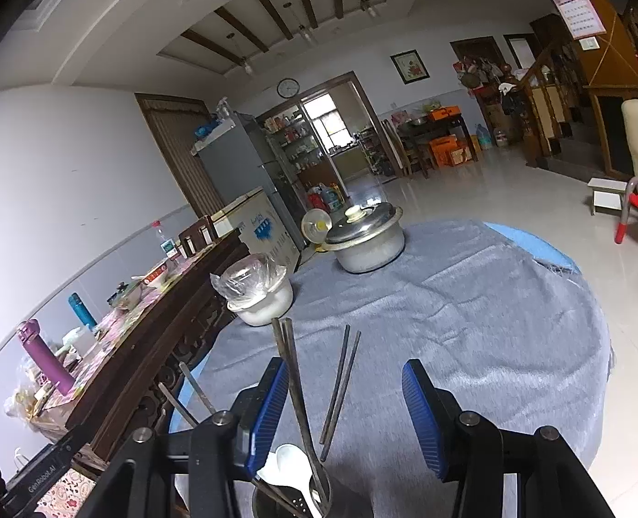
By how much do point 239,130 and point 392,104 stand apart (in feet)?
8.889

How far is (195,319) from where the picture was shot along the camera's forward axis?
759 mm

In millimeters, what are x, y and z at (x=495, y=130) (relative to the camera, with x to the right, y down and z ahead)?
(2886, -2283, 3726)

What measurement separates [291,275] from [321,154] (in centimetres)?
424.6

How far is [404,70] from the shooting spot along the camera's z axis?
3.839m

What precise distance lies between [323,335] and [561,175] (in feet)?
9.448

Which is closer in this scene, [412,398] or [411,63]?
[412,398]

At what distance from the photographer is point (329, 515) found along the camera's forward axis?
0.473 ft

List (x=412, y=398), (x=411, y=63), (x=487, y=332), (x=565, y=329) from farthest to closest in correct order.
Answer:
(x=411, y=63) > (x=487, y=332) > (x=565, y=329) > (x=412, y=398)

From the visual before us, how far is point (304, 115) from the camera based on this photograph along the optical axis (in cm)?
447.7

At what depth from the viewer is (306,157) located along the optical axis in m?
4.746

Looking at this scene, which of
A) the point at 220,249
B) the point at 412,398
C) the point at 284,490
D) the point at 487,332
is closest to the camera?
the point at 412,398

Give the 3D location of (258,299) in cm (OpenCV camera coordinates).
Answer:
(-14.2, 9.1, 64.4)

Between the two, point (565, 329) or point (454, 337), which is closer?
point (565, 329)

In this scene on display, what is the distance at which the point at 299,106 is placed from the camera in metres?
4.404

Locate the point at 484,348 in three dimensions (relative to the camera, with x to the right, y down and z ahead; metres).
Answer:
(0.219, 0.116, 0.315)

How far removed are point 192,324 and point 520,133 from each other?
4.891 metres

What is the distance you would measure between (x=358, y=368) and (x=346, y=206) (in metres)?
3.968

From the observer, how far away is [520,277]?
15.32 inches

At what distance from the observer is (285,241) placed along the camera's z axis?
281.0cm

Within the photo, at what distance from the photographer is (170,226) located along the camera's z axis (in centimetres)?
221.0

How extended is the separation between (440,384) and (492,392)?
7.0 centimetres

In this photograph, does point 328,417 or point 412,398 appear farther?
point 328,417
